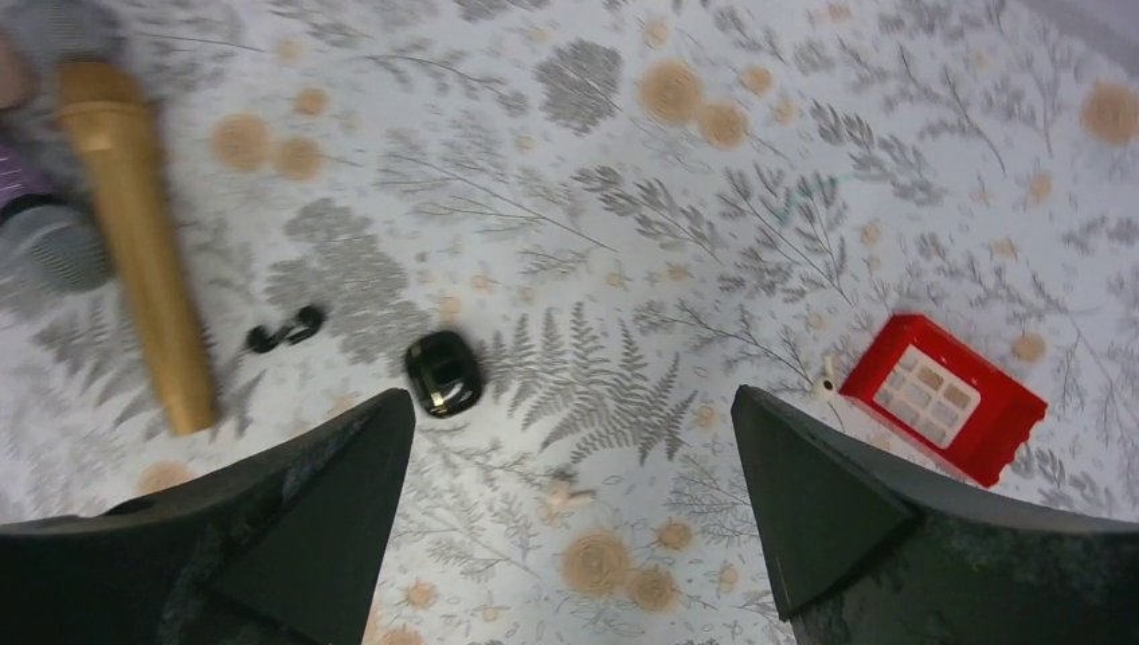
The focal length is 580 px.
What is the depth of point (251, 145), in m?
0.384
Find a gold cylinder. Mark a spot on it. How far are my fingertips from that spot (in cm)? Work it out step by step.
Where the fingertips would meet: pixel (571, 400), depth ≈ 14.9 cm
Gold cylinder: pixel (108, 124), depth ≈ 34.6 cm
Forward = object depth - fingertip depth = 34.6 - 14.9 = 19.7 cm
Right of the fingertips ≈ -28.1 cm
Down from the fingertips ≈ -14.2 cm
Distance = √(forward² + right² + down²) = √(19.7² + (-28.1)² + (-14.2)²) = 37.1 cm
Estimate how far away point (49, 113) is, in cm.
38.5
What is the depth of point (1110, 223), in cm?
38.0
